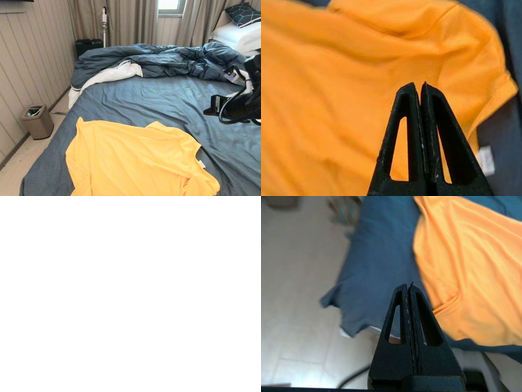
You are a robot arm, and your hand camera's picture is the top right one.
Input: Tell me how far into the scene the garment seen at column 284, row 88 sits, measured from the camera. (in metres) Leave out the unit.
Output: 0.376
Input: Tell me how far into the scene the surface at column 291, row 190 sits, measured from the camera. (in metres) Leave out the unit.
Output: 0.377
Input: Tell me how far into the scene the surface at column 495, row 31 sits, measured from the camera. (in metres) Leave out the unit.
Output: 0.300
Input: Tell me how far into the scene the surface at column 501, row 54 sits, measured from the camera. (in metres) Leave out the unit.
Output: 0.293
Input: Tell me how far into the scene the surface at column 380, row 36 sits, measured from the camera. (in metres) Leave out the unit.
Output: 0.330
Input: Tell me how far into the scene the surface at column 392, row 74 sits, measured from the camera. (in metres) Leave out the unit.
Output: 0.336
